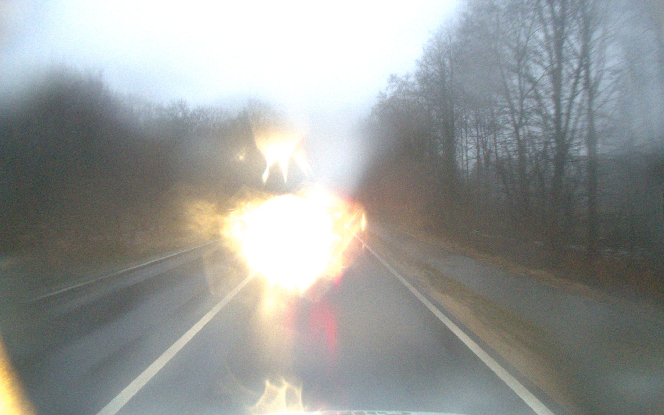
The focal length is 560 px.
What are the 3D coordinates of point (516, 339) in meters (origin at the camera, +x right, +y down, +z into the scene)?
(2.22, 1.60, 6.92)

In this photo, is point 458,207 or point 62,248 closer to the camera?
point 62,248

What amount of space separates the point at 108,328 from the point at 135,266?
7801 mm

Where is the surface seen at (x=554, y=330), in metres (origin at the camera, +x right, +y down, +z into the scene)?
(2.91, 1.61, 7.48)

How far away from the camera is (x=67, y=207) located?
23517mm

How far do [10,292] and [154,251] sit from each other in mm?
9051

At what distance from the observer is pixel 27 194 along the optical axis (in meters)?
29.5

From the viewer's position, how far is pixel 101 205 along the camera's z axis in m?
27.6

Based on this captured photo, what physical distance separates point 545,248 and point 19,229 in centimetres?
2066

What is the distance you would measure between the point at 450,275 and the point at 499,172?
2011cm

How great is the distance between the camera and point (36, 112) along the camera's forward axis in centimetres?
2759

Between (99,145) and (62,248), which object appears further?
(99,145)

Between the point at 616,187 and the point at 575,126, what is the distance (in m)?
6.69

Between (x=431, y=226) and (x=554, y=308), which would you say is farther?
(x=431, y=226)

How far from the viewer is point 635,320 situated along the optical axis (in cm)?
910

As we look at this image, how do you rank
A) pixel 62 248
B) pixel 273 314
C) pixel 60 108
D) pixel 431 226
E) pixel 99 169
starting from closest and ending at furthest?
pixel 273 314 < pixel 62 248 < pixel 60 108 < pixel 99 169 < pixel 431 226

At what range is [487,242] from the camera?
108 feet

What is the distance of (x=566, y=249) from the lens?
76.4ft

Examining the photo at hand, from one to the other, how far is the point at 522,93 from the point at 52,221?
20.2 m

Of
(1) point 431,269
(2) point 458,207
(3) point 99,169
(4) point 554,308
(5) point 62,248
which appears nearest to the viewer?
(4) point 554,308

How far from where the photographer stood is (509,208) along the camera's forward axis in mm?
28031

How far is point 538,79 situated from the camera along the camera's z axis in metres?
23.8

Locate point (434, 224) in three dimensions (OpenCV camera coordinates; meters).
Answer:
(7.34, 1.49, 41.99)
